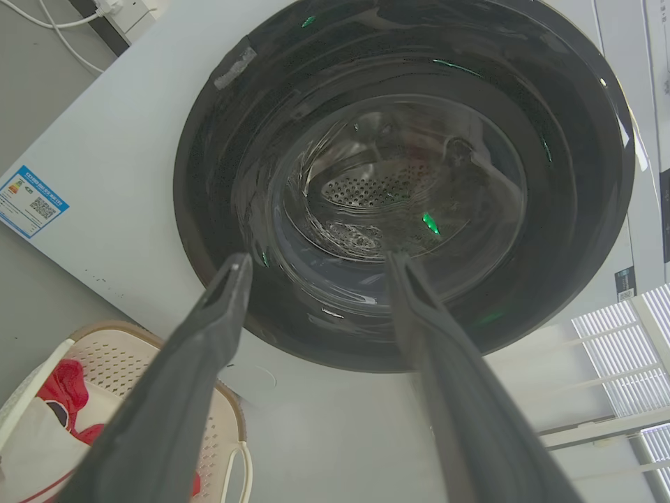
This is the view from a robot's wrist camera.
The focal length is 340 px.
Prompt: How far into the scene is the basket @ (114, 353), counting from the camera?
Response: 455 mm

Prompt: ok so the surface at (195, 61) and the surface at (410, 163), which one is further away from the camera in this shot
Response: the surface at (410, 163)

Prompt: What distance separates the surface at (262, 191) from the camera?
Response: 396 mm

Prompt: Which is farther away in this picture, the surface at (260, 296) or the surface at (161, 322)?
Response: the surface at (161, 322)

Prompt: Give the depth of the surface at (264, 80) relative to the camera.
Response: 304 mm

